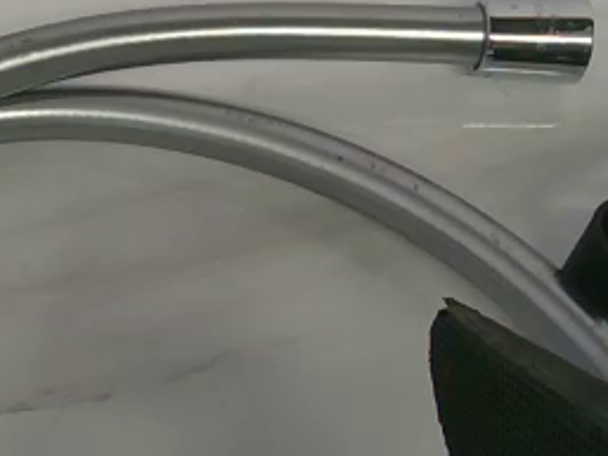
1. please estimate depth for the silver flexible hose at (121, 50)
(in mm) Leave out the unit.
228
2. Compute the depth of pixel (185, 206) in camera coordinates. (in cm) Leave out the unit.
23.4
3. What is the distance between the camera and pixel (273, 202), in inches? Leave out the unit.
9.2
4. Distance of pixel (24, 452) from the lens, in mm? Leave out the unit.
202
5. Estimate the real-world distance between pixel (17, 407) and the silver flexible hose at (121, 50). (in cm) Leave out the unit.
9.1
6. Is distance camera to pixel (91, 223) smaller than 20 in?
Yes.
